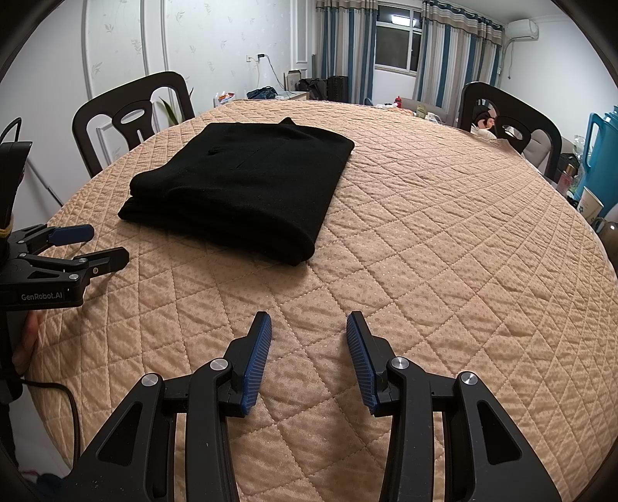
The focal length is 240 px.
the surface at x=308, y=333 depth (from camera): 12 centimeters
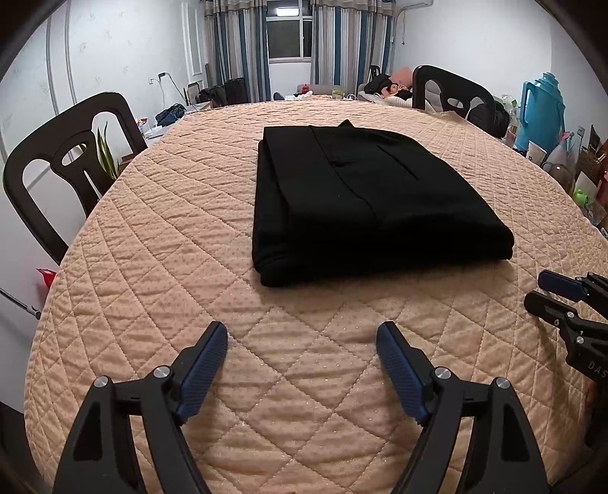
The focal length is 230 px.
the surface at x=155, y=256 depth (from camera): 16 centimeters
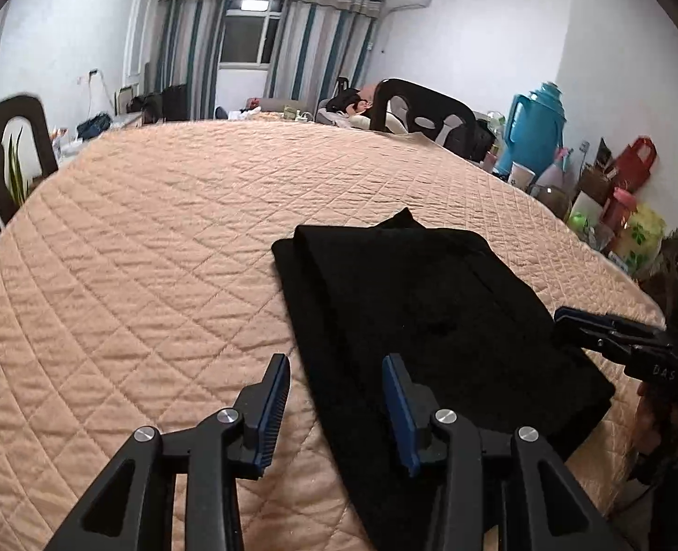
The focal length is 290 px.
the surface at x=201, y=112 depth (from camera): 328 centimeters
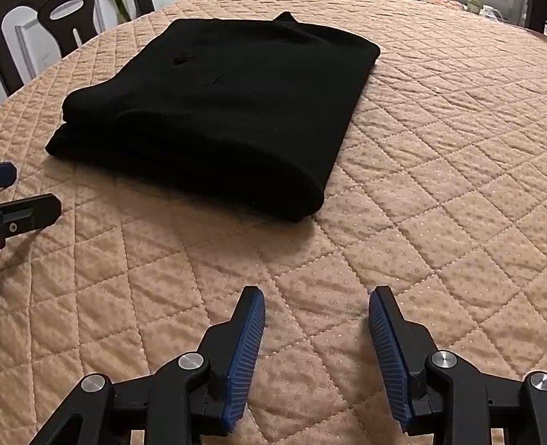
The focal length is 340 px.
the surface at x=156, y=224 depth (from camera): 16 centimeters
